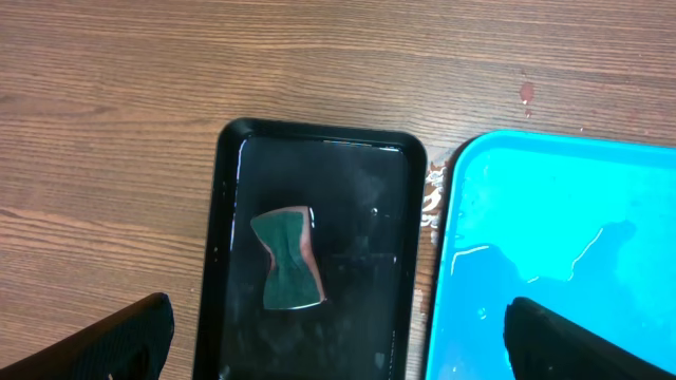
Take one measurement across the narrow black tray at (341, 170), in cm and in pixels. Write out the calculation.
Physical size ≈ 19.3 cm
Edges: (206, 246), (414, 267)
Apparent size = sqrt((414 - 206)^2 + (267 - 246)^2) = 209 px
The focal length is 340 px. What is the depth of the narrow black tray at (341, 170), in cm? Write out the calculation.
Depth = focal length * physical size / apparent size = 340 * 19.3 / 209 = 31.4 cm
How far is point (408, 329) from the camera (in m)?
0.326
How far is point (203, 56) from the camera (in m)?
0.354
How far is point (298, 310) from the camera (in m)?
0.335
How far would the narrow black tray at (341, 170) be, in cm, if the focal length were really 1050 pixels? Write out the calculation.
Depth = focal length * physical size / apparent size = 1050 * 19.3 / 209 = 97.0 cm
